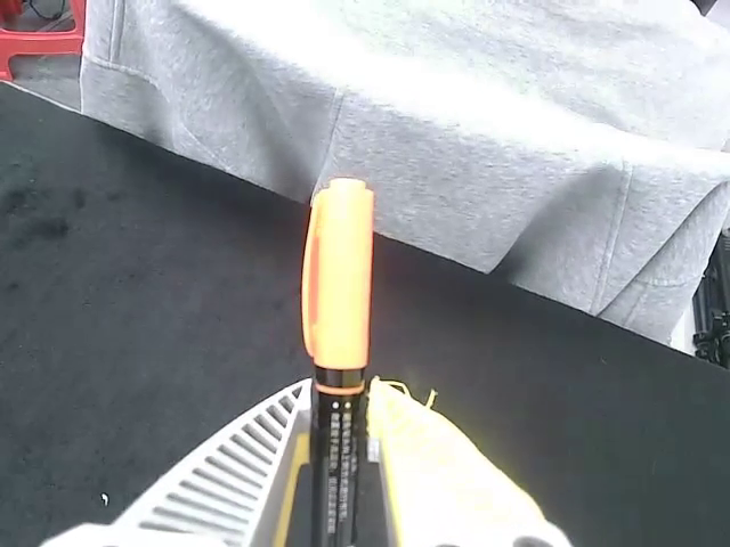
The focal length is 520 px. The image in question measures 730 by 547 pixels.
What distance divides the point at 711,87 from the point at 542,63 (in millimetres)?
134

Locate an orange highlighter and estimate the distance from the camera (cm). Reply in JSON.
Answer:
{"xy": [339, 286], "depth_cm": 11.9}

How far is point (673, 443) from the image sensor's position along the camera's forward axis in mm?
386

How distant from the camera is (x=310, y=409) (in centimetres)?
12.5

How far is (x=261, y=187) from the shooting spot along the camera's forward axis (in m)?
0.433

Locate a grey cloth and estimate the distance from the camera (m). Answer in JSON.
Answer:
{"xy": [456, 137], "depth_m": 0.351}

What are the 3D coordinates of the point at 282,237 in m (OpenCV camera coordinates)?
(-0.056, -0.025, 0.413)

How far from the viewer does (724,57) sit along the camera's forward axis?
0.372 m

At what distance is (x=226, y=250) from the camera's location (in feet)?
1.308

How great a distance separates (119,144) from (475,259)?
31.2 centimetres

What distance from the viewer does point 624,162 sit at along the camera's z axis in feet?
1.103

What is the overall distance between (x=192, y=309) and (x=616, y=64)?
33.8 cm

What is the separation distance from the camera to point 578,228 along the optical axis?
1.326ft

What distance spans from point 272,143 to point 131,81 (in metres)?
0.126

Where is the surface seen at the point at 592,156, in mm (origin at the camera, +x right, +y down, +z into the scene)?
(155, -73, 336)

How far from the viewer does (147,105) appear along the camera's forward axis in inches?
17.29
